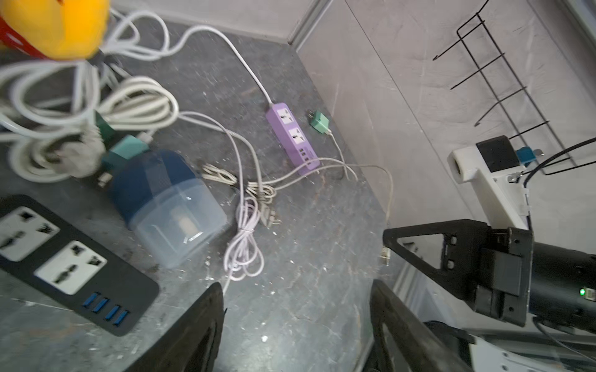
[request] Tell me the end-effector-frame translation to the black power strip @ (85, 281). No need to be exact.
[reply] 0.20 m left, then 0.08 m down, then 0.07 m forward
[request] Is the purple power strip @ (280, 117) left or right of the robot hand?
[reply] Left
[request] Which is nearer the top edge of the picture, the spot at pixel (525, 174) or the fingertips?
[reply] The spot at pixel (525, 174)
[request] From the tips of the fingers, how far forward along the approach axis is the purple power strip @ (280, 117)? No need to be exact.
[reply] Roughly 0.40 m
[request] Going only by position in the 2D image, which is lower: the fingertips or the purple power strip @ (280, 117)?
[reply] The fingertips
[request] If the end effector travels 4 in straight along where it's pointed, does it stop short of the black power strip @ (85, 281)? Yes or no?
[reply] No
